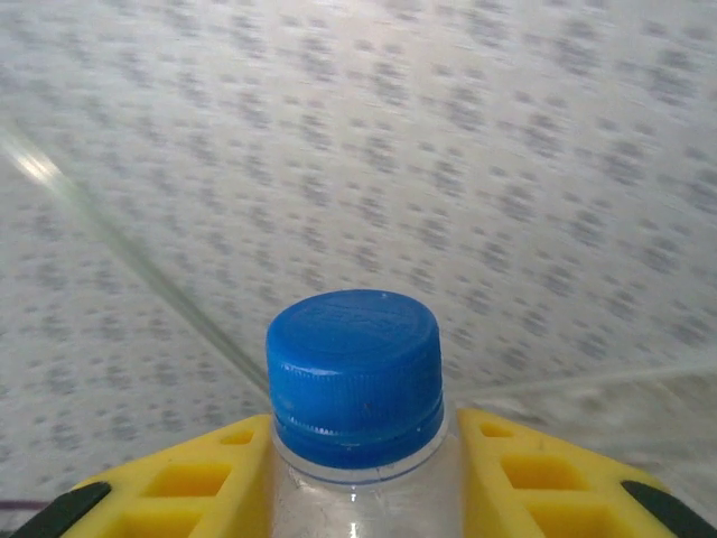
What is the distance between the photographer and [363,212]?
606mm

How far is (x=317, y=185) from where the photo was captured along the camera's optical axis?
60.2 centimetres

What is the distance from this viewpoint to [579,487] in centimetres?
6.5

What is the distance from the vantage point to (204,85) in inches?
22.13

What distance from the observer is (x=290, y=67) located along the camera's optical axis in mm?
508

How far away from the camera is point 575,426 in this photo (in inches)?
22.95

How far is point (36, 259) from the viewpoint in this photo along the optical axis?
28.45 inches

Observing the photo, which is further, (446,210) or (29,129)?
(29,129)

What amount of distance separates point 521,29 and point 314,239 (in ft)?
1.268

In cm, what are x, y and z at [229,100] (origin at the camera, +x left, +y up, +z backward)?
(16.9, 21.9, -56.3)

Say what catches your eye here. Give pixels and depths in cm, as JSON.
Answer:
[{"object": "blue-capped bottle", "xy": [354, 370], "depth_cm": 7.3}]

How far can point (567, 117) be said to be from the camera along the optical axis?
441mm

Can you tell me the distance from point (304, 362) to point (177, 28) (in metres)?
0.584

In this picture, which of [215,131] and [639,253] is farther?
[215,131]

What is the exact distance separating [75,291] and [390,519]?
840 mm

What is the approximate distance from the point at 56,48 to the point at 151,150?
0.175 meters

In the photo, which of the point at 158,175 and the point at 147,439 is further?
the point at 147,439

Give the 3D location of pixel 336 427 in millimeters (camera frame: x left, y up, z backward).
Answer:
(4, -27, -75)
